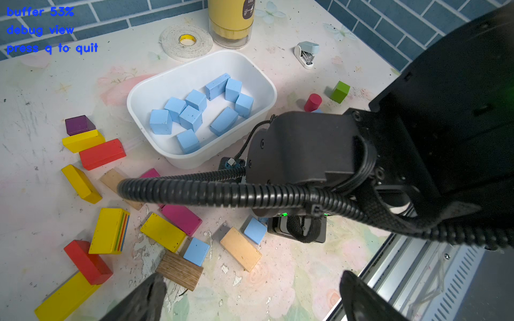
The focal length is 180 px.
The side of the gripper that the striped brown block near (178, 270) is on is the left.
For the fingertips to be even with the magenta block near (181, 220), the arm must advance 155 millimeters.
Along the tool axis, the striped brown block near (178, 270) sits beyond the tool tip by 104 millimeters.
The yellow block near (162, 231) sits 219 millimeters from the gripper's fingertips.
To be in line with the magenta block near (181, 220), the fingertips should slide 108 millimeters left.
